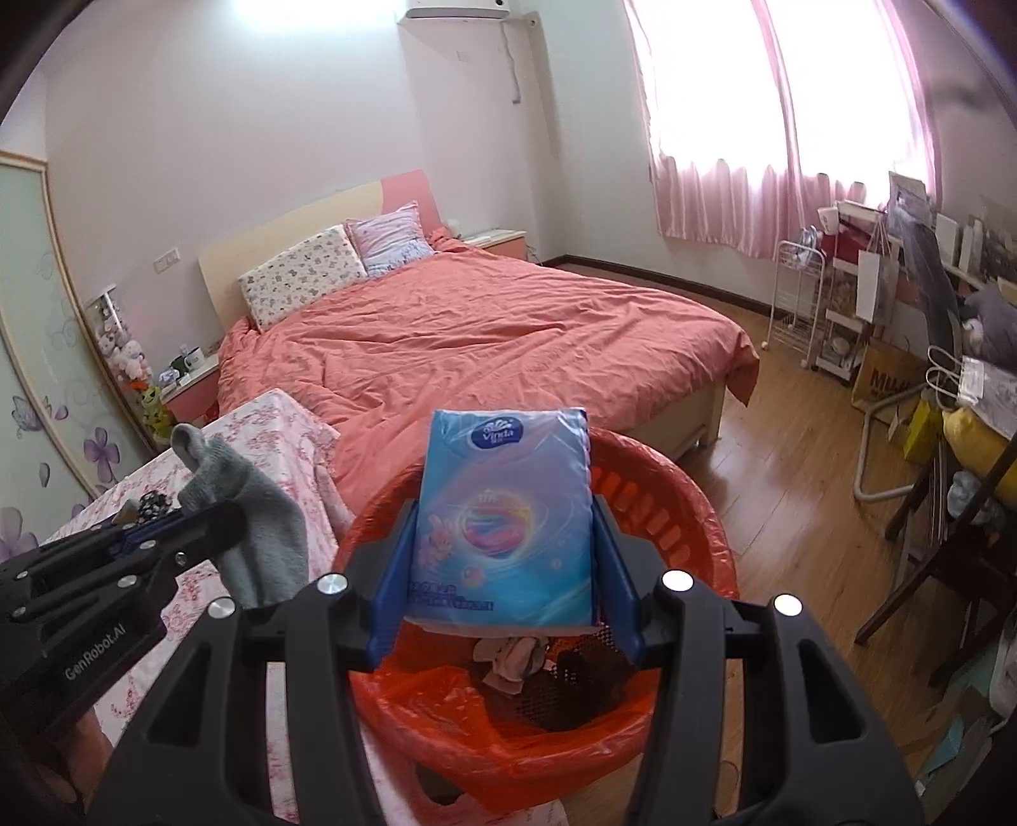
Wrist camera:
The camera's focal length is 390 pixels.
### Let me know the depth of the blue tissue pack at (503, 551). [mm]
Around 102 millimetres

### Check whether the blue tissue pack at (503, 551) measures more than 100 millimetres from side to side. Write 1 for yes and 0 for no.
0

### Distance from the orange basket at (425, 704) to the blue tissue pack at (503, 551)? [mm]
Around 193 millimetres

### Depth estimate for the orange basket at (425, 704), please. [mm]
Around 204 millimetres

